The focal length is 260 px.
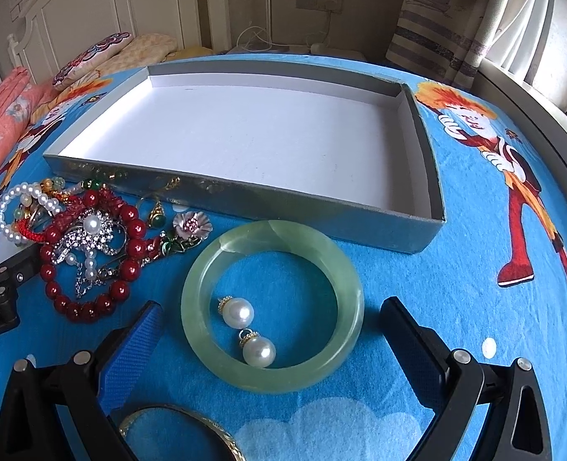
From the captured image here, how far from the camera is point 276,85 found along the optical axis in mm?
230

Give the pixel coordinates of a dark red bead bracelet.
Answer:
(91, 306)

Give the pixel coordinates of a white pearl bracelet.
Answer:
(16,210)

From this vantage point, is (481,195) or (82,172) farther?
(481,195)

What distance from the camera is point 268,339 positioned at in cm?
10.6

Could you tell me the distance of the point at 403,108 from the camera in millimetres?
197

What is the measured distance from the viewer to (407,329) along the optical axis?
84mm

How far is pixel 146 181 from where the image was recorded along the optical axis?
0.129 m

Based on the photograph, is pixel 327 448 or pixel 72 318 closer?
pixel 327 448

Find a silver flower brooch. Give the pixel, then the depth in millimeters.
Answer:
(193, 224), 124 millimeters

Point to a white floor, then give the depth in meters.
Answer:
[354, 140], 0.184 meters

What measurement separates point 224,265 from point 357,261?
0.219 ft

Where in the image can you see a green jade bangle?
(271, 378)

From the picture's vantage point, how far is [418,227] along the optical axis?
109 mm

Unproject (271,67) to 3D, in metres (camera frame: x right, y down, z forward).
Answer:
(-0.010, -0.160, 0.217)

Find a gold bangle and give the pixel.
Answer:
(229, 444)

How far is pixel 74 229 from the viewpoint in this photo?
0.383 feet

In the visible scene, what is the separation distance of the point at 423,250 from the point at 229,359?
117 mm

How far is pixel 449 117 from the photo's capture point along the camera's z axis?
0.233 m

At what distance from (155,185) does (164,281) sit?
0.177 feet

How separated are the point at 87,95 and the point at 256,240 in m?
0.407

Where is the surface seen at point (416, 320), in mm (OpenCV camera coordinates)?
(66, 44, 110)

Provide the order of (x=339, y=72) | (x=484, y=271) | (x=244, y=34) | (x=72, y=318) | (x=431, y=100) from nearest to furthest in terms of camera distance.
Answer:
(x=72, y=318), (x=484, y=271), (x=339, y=72), (x=431, y=100), (x=244, y=34)
